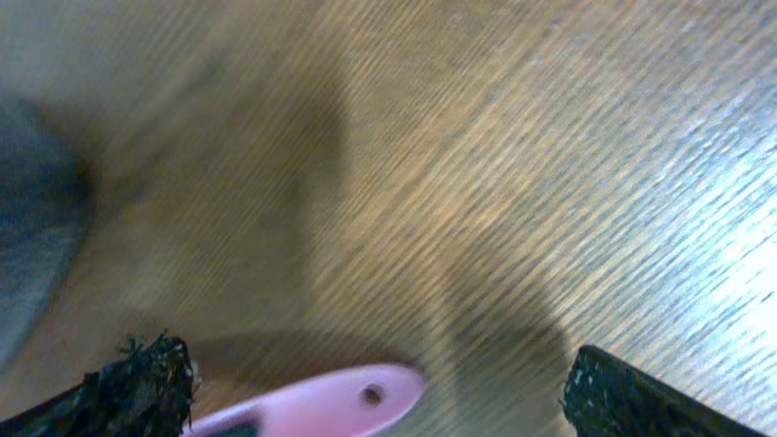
Relative to my fingers, the pink scoop is on my left.
In the gripper's camera frame, the direction toward the pink scoop is down.
The axial distance from the jaws to the pink scoop is 1.5 cm.
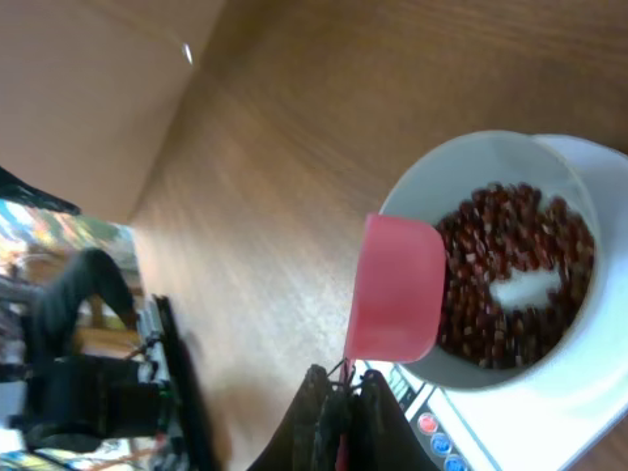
Relative to my fingers, the scale at <486, 429> is on my right.
In the gripper's camera frame, the direction toward the scale at <486, 429> is down.
The axial distance from the jaws to the scale at <486, 429> is 9.4 cm.
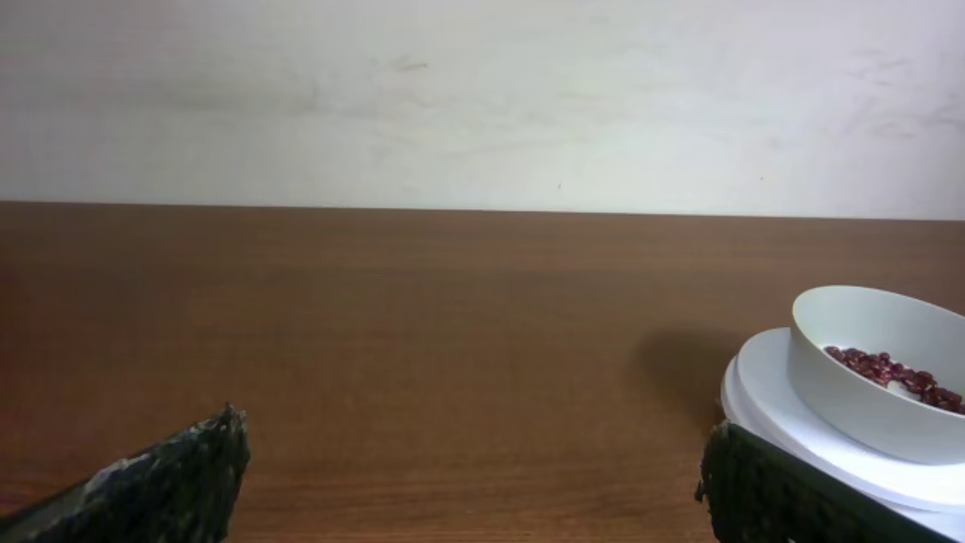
Relative to my fingers, the bowl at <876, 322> is on my right.
The axial distance from the jaws to the bowl is 20.6 cm.
